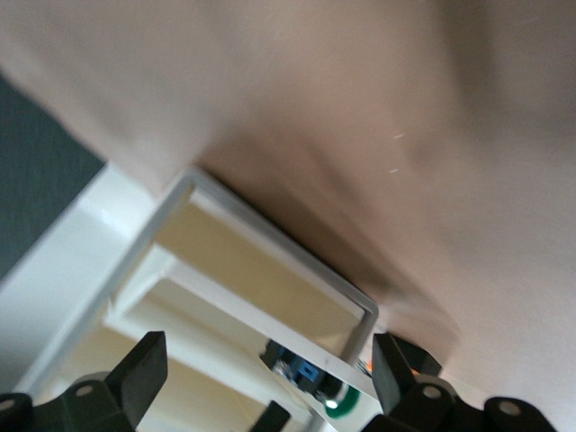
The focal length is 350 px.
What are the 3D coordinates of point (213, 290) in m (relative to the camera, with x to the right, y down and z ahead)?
(-0.054, 0.049, 0.244)

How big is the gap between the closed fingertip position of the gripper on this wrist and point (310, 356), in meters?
0.12

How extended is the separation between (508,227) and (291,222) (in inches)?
8.20

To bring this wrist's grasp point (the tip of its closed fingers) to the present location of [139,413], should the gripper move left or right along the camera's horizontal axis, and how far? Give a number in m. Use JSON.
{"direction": "left", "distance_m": 0.044}

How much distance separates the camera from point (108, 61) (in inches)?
9.90

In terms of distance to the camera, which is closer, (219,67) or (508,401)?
(508,401)

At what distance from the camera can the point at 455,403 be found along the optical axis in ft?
0.33

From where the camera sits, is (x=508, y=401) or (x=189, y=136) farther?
(x=189, y=136)

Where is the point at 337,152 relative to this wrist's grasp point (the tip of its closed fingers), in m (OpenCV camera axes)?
(0.034, -0.097, 0.017)

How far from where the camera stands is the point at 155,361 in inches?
5.47

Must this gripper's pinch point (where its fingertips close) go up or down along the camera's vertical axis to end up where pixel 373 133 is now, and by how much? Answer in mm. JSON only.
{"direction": "up", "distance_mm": 100}

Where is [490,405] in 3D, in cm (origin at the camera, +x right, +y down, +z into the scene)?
(5.6, 5.2, 9.6)

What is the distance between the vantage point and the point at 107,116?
1.270 ft

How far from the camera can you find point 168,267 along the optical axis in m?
0.23

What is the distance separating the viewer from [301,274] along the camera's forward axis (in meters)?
0.39

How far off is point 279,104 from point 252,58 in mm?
26

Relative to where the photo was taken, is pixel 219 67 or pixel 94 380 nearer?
pixel 94 380

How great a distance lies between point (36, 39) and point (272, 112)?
0.861ft

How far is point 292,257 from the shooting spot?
380mm

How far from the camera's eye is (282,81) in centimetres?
15.6

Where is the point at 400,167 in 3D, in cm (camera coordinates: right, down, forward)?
(5.1, -2.4, 16.1)

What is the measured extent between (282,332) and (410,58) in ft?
0.68

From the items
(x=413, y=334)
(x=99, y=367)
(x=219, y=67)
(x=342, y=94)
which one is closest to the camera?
(x=342, y=94)

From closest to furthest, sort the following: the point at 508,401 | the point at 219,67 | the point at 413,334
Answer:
1. the point at 508,401
2. the point at 219,67
3. the point at 413,334

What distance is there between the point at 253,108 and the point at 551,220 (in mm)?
148

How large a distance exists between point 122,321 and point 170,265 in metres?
0.12

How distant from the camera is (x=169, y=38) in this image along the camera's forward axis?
178 millimetres
